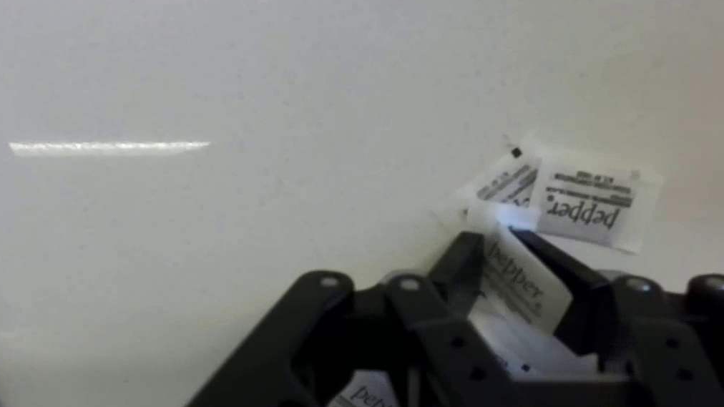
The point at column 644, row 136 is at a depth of 155 millimetres.
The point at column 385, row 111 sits 156 millimetres from the camera.
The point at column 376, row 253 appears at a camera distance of 165 millimetres.
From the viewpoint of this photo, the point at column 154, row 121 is 159 millimetres away.
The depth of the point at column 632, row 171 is 157 millimetres.
